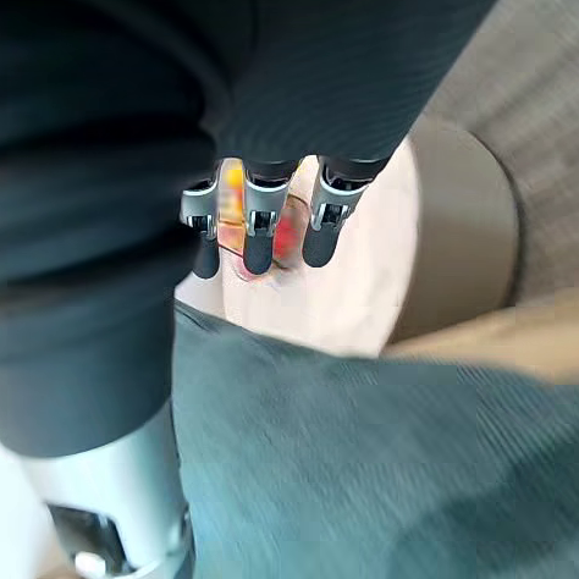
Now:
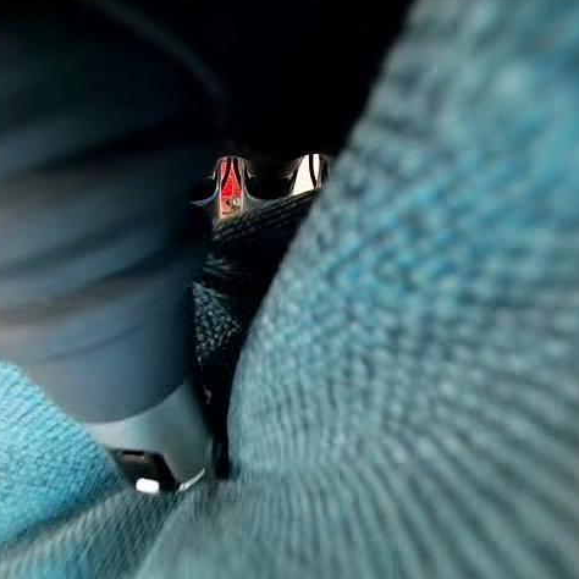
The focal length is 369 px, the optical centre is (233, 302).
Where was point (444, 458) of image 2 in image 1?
out of view
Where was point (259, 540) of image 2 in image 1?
out of view
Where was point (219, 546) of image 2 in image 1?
out of view
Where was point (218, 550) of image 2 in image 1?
out of view
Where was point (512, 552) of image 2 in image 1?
out of view
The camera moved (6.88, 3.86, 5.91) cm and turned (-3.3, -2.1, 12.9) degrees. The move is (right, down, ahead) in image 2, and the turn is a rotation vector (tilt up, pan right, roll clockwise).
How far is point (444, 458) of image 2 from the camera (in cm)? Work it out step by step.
Match in image 1: out of view, so can't triangulate
Depth ≈ 4.8 cm
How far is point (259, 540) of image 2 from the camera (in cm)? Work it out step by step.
Match in image 1: out of view, so can't triangulate
Depth ≈ 6.4 cm
